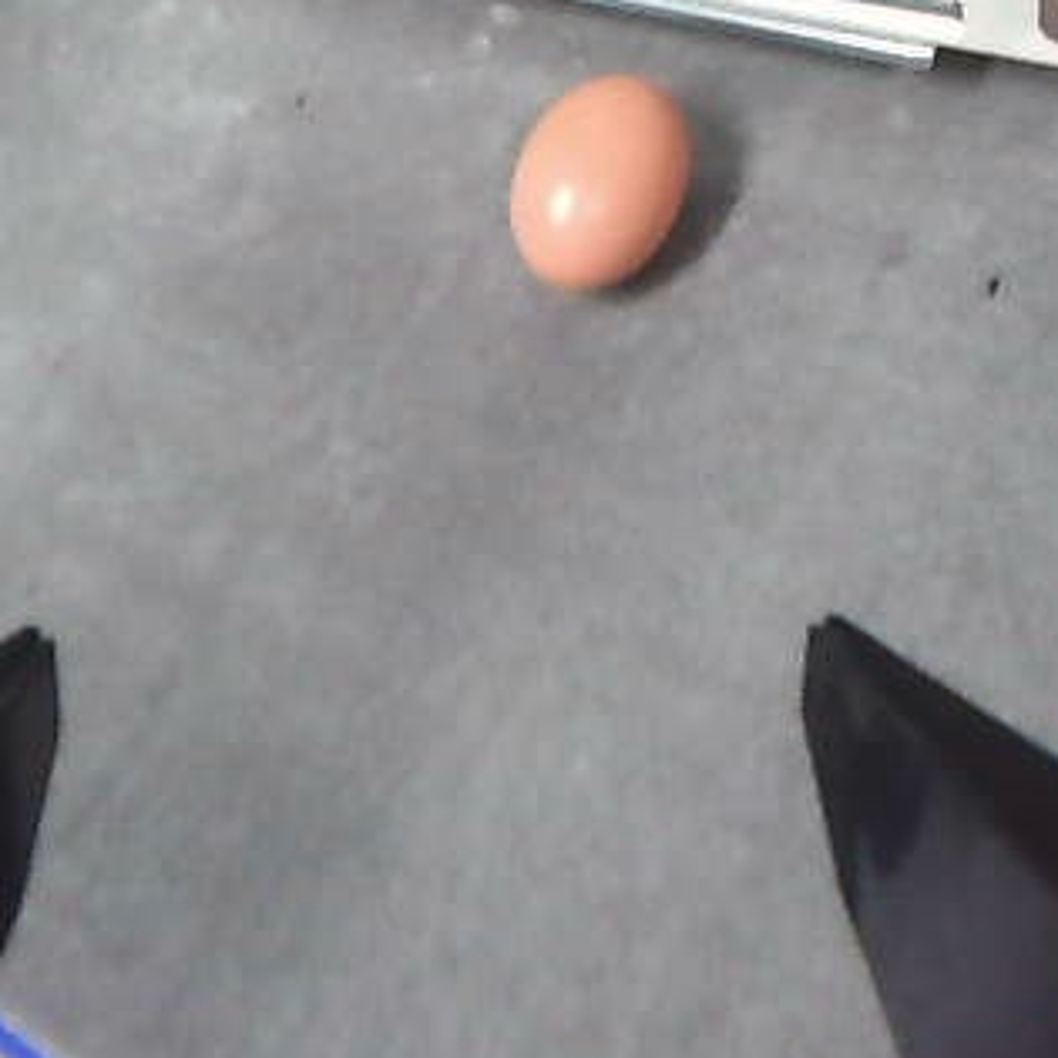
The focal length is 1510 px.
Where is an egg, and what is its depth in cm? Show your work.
Location: (609, 152)
Edge pixels: (551, 279), (650, 81)
Span in pixels = √((650 − 551)² + (279 − 81)²) = 221 px
True span ≈ 5.8 cm
Depth = focal length × true span / span in pixels = 1510 × 5.8 / 221 = 39.6 cm
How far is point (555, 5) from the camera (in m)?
0.456
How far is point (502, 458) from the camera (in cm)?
38.7
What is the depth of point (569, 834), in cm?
33.4
